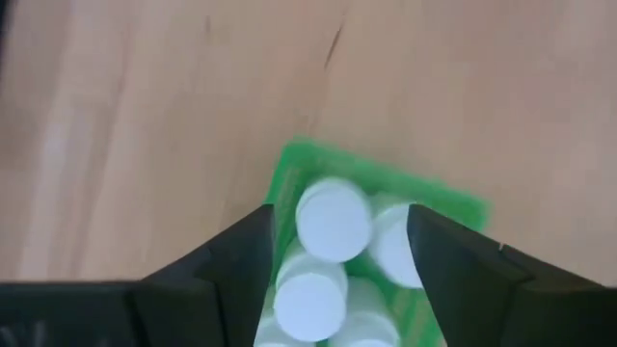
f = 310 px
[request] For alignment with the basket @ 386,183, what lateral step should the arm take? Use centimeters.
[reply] Roughly 4.4cm to the right for the basket @ 386,183.
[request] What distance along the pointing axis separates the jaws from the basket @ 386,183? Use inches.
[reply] 4.3in in the pointing direction.
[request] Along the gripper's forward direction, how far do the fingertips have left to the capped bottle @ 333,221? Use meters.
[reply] Still 0.042m.
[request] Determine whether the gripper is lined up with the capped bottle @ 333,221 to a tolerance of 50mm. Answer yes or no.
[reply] yes
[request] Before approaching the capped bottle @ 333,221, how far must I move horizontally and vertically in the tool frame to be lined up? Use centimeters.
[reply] To line the gripper up with the capped bottle @ 333,221 in its own frame, it should move 0.2cm to the right and 2.2cm down.
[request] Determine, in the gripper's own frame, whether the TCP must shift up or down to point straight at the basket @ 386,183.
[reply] In the end effector's frame, the vertical direction toward the basket @ 386,183 is down.
